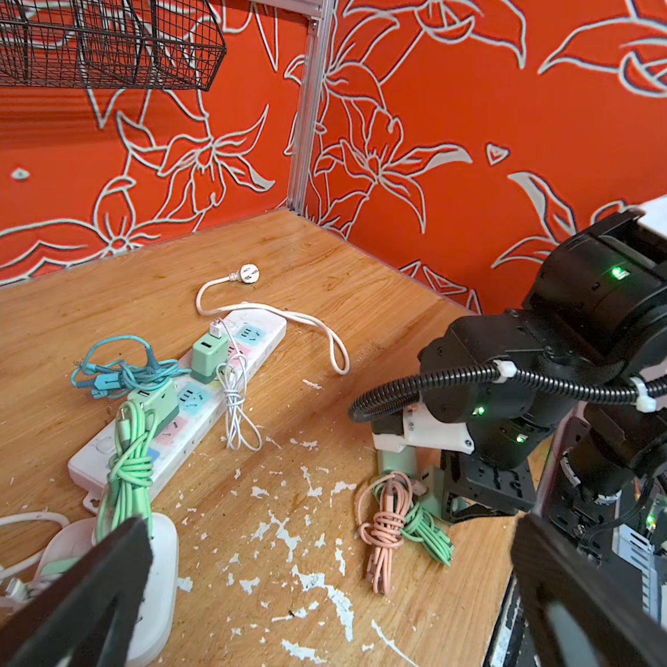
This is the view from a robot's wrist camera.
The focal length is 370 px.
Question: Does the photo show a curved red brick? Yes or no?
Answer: No

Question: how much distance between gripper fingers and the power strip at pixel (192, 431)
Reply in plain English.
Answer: The separation between the fingertips and the power strip at pixel (192, 431) measures 34.1 centimeters.

